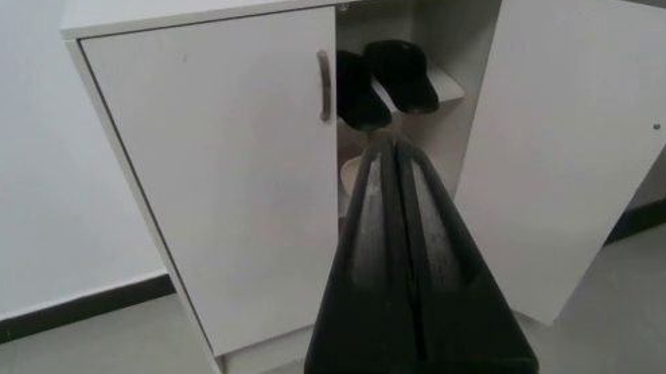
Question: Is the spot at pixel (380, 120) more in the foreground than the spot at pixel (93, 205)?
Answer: Yes

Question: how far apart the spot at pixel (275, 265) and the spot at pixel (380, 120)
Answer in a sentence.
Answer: I'd say 0.278m.

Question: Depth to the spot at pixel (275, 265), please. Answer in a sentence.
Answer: The spot at pixel (275, 265) sits about 0.699m away.

